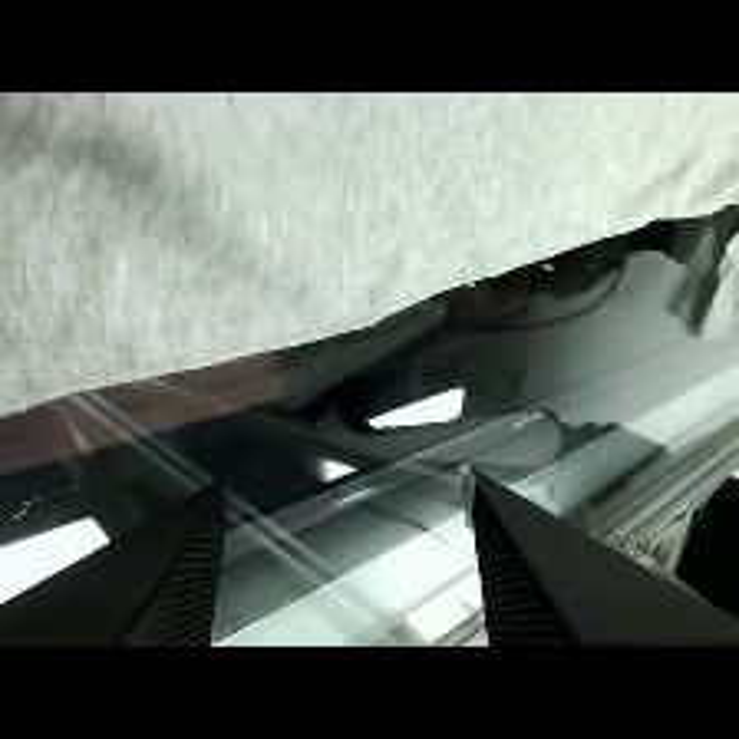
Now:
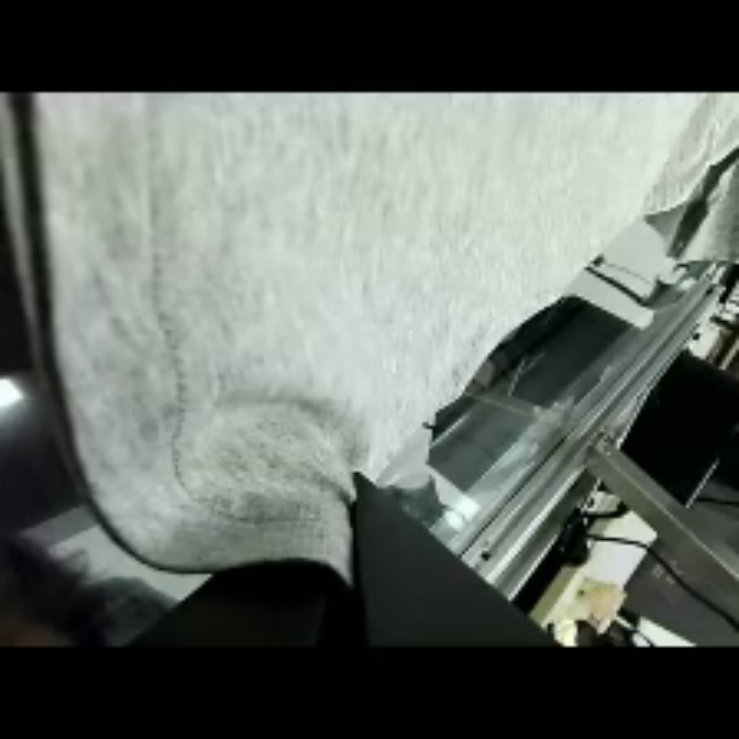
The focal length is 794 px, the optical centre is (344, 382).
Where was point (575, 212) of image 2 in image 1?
[498, 173]
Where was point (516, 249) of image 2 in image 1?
[420, 173]
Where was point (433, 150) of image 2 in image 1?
out of view
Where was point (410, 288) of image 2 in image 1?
[276, 139]
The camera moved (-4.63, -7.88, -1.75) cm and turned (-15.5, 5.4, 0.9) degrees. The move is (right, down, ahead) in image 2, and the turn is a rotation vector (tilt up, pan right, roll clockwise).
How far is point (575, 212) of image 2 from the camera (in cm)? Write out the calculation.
Match in image 1: (498, 173)
Lens distortion: small
Corrected for the turn = (498, 173) rotated by (15.5, -5.4, -0.9) degrees = (429, -78)
Shift in y = -78 - 212 = -290 px
Pixels from centre = -78 - 382 = -460 px
Depth = (focal length * move down - pixels from centre * move ahead) / shift = (794 * (-7.88) - (-460) * (-1.75)) / (-290) = (-6256.72 - 805) / (-290) = -7061.72 / (-290) = 24.4 cm
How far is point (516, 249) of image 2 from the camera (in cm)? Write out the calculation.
Match in image 1: (420, 173)
Lens distortion: small
Corrected for the turn = (420, 173) rotated by (15.5, -5.4, -0.9) degrees = (344, -80)
Shift in y = -80 - 249 = -329 px
Pixels from centre = -80 - 382 = -462 px
Depth = (focal length * move down - pixels from centre * move ahead) / shift = (794 * (-7.88) - (-462) * (-1.75)) / (-329) = (-6256.72 - 808.5) / (-329) = -7065.22 / (-329) = 21.5 cm
